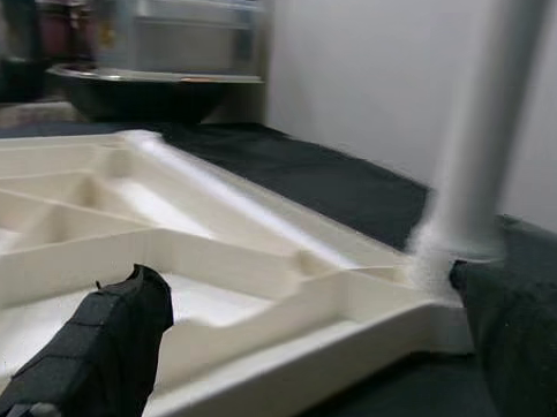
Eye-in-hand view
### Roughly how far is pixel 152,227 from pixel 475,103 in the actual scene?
236 mm

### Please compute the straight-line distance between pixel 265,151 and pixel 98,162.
283 mm

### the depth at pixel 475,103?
255 mm

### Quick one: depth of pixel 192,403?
181 mm

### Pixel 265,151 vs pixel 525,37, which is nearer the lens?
pixel 525,37

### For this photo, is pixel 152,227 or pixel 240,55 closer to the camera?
pixel 152,227

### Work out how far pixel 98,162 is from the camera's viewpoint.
530 mm

